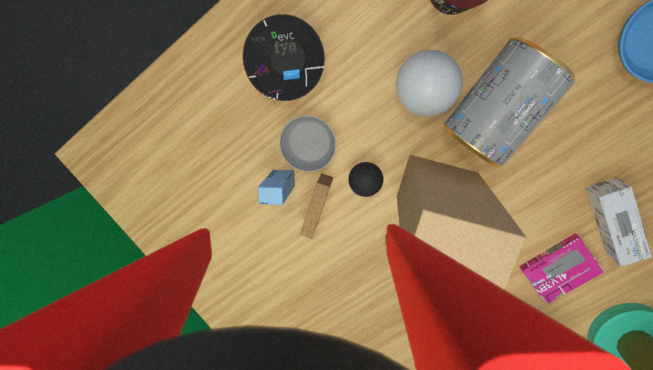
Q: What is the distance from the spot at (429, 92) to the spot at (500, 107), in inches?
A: 3
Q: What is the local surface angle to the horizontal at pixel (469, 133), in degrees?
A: 31
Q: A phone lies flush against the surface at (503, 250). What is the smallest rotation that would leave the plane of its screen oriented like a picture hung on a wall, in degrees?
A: 90
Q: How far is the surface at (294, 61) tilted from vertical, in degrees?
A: 90
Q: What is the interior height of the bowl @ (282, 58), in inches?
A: 1
